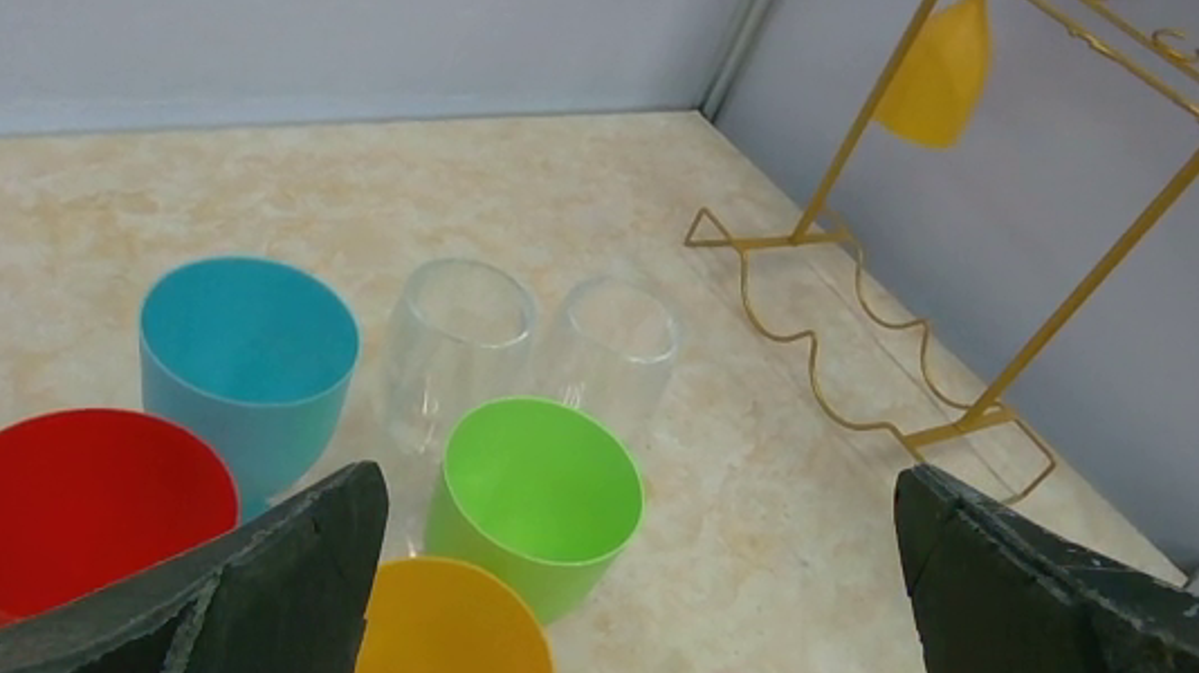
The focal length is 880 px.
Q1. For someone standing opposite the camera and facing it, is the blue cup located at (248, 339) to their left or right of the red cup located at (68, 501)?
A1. left

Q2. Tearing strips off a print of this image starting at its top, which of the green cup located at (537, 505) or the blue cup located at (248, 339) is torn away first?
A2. the blue cup

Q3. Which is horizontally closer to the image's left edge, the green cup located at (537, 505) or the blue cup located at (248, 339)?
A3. the blue cup

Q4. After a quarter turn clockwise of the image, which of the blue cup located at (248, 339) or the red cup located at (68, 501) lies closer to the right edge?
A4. the blue cup

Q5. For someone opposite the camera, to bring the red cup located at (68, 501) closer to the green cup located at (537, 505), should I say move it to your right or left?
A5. left

